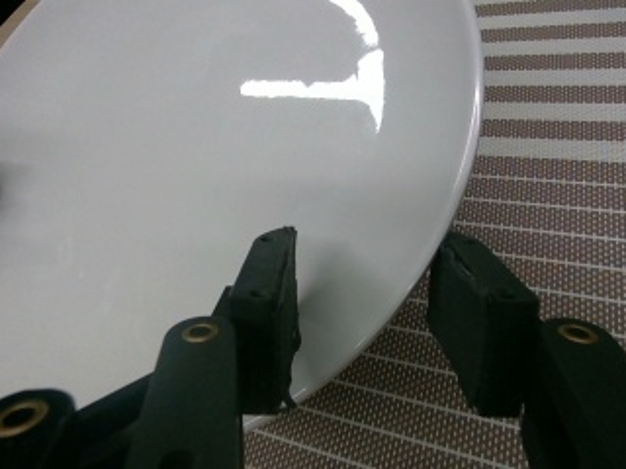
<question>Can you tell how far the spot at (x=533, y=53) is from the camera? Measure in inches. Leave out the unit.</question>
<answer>8.4</answer>
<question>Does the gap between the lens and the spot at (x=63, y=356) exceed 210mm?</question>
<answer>no</answer>
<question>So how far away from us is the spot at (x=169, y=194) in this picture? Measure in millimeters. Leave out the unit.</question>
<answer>148</answer>
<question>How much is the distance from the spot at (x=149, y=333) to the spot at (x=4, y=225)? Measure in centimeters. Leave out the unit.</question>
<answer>8.9</answer>
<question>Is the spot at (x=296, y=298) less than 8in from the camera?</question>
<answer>yes</answer>
